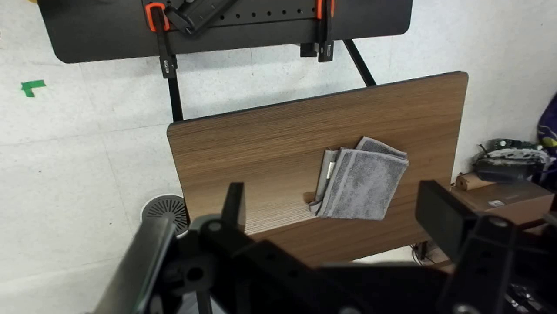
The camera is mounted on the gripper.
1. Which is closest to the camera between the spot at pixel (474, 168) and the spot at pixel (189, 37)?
The spot at pixel (189, 37).
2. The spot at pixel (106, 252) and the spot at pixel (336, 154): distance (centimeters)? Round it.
122 cm.
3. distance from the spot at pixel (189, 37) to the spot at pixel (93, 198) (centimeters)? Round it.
101 cm.
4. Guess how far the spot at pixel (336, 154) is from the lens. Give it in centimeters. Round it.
70 cm.
